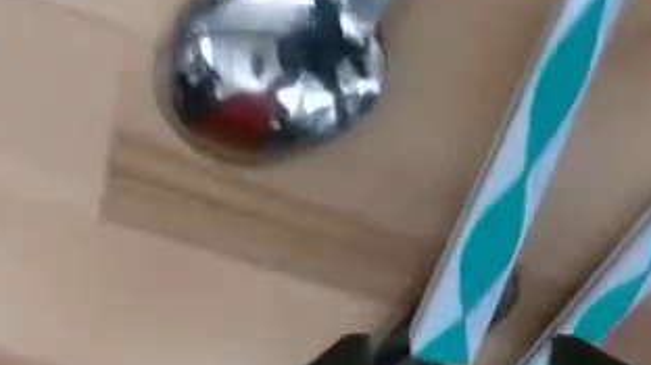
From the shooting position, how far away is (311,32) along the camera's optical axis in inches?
5.10

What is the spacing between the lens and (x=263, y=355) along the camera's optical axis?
162 millimetres

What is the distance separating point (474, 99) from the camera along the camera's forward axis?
0.135m

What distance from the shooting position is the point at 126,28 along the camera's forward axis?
0.137 metres

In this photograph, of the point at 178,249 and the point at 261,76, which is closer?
the point at 261,76

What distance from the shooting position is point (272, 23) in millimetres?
131

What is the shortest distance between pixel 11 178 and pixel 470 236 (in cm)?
9.8

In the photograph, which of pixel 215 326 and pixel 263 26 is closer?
pixel 263 26

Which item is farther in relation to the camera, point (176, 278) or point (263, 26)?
point (176, 278)

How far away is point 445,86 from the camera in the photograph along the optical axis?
0.135 m

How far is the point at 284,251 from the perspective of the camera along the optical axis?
0.498 ft

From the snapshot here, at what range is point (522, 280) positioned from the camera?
0.150m

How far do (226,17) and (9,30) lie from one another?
0.141 feet

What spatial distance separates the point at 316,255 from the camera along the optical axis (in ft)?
0.496

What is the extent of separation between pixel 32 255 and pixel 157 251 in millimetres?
28

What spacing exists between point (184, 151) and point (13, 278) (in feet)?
0.173

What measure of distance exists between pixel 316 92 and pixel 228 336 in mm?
64

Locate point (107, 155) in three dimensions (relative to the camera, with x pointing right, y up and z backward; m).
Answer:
(-0.045, 0.005, -0.147)

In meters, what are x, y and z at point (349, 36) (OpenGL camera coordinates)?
(0.005, 0.027, -0.130)

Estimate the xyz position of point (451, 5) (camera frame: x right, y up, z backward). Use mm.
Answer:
(24, 33, -130)
